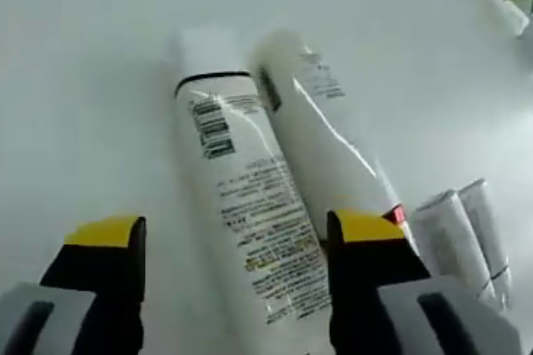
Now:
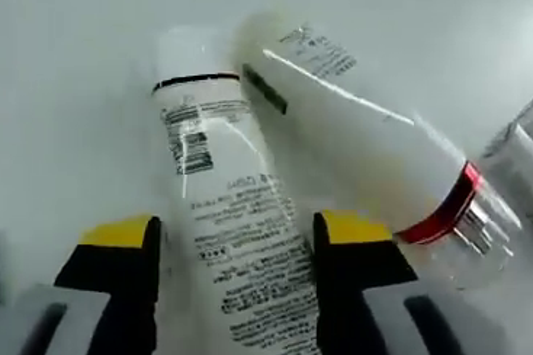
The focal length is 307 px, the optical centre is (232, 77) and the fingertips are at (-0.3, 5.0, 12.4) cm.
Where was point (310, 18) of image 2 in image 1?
[322, 47]
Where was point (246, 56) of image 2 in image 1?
[264, 60]
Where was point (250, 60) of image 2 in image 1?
[268, 63]
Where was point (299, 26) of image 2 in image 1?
[312, 51]
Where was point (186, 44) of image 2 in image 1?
[214, 40]
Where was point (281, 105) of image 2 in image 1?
[275, 104]
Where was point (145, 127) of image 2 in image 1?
[160, 95]
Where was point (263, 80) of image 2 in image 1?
[272, 82]
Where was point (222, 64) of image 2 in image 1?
[244, 65]
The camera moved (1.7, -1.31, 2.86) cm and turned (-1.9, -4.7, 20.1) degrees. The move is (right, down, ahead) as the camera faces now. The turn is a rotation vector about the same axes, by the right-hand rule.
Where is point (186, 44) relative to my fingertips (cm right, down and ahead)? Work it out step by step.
Same point in image 1: (214, 40)
Lens distortion: small
Without the rotation = (214, 40) rotated by (1.9, 4.7, -20.1) degrees = (225, 34)
Disparity in x = 225 - 186 = 39 px
Pixels from centre = 225 - 232 = -7 px
Depth = (focal length · move right - pixels from centre · move ahead) / disparity = (307 · 1.7 - (-7) · 2.86) / 39 = (521.9 - (-20.02)) / 39 = 541.92 / 39 = 13.9 cm
Right of the camera = (x - centre x) · depth / focal length = (186 - 232) · 13.9 / 307 = -2.1 cm
Down from the camera = (y - centre y) · depth / focal length = (44 - 77) · 13.9 / 307 = -1.5 cm
From the fingertips = (right, down, depth) - fingertips = (-2.1, -1.5, 13.9) - (-0.3, 5.0, 12.4) = (-1.8, -6.5, 1.5) cm
Is that point where the fingertips would close? no
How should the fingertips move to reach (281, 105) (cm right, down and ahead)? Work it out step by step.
Same point in image 1: (275, 104)
Lens distortion: small
Without the rotation = (275, 104) rotated by (1.9, 4.7, -20.1) degrees = (305, 73)
Disparity in y = 73 - 105 = -32 px
Pixels from centre = 73 - 77 = -4 px
Depth = (focal length · move down - pixels from centre · move ahead) / disparity = (307 · (-1.31) - (-4) · 2.86) / (-32) = (-402.17 - (-11.44)) / (-32) = -390.73 / (-32) = 12.2 cm
Right of the camera = (x - centre x) · depth / focal length = (281 - 232) · 12.2 / 307 = 1.9 cm
Down from the camera = (y - centre y) · depth / focal length = (105 - 77) · 12.2 / 307 = 1.1 cm
From the fingertips = (right, down, depth) - fingertips = (1.9, 1.1, 12.2) - (-0.3, 5.0, 12.4) = (2.2, -3.9, -0.2) cm
Is that point where the fingertips would close? no
